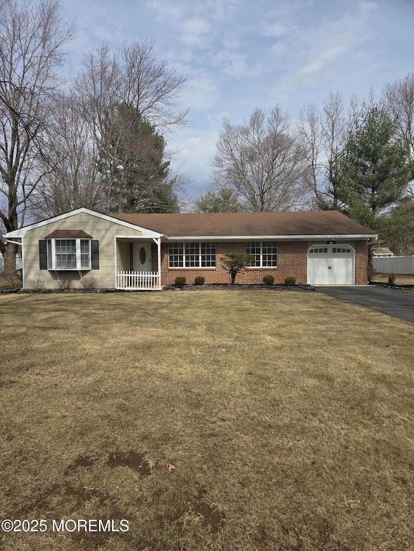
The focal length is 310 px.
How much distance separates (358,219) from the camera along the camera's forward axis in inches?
834

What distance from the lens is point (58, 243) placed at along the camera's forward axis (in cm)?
1410

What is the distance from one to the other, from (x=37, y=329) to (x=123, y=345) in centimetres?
213

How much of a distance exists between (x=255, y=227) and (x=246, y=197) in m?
16.0

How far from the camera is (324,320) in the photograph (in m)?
6.85

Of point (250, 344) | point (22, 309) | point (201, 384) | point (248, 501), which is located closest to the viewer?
point (248, 501)

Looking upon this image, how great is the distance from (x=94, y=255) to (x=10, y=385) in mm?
11473

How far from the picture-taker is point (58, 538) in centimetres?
157

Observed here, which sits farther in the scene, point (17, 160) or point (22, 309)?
point (17, 160)

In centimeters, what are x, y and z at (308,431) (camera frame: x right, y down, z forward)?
(83, 127, 251)

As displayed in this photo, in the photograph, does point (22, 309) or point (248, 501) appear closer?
point (248, 501)

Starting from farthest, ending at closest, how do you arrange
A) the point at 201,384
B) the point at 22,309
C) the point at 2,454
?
the point at 22,309 → the point at 201,384 → the point at 2,454

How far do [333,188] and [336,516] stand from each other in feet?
88.1

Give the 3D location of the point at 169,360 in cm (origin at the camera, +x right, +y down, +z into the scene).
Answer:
(-50, 115, 418)

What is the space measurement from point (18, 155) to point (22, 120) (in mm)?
14553

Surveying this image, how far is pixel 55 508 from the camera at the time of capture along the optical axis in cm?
175

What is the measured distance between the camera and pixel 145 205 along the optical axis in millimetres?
27375

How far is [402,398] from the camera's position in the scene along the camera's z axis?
3082 mm

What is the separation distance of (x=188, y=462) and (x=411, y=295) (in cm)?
1200

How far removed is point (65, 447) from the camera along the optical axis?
89.8 inches

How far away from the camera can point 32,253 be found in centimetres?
1426

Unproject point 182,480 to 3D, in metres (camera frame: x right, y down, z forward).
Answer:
(-0.16, 1.31, 1.96)
